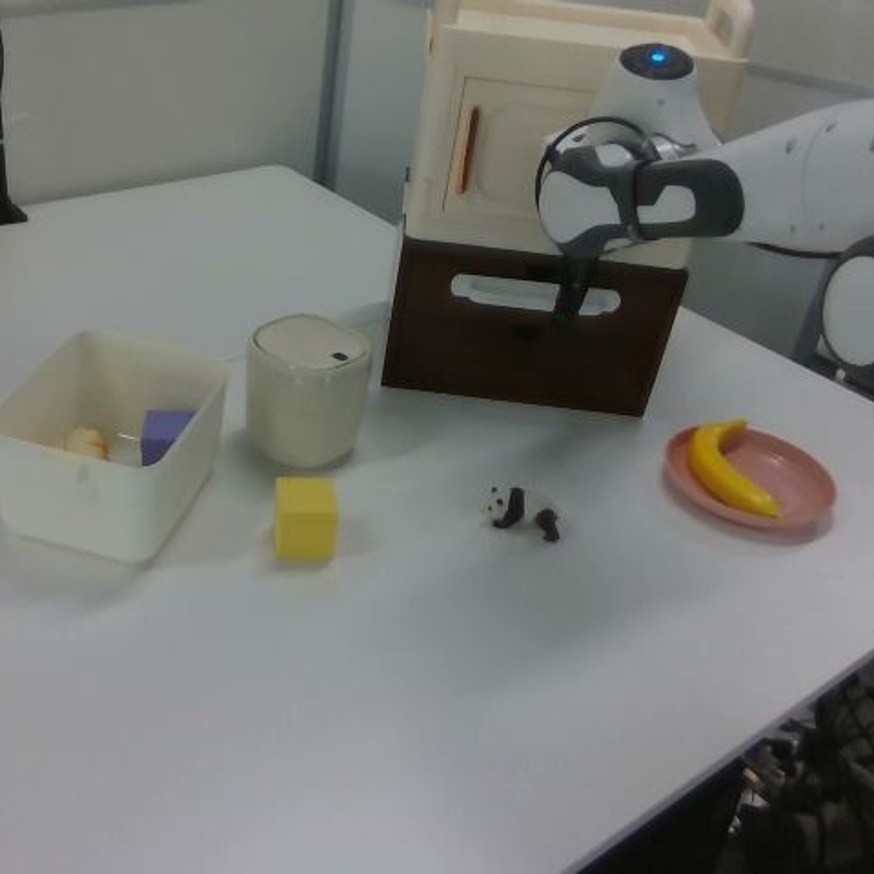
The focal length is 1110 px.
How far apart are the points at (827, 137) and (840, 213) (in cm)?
5.6
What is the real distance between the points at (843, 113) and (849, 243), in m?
0.091
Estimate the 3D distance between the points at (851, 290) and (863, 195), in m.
0.105
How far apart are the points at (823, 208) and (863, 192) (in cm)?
3.9
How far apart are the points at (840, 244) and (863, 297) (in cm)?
14.8
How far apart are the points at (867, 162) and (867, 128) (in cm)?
2.8
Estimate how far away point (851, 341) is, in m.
0.686
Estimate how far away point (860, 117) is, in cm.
76.4
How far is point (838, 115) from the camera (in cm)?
78.8
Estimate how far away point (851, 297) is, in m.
0.681
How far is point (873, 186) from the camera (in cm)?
73.8
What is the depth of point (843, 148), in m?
0.762
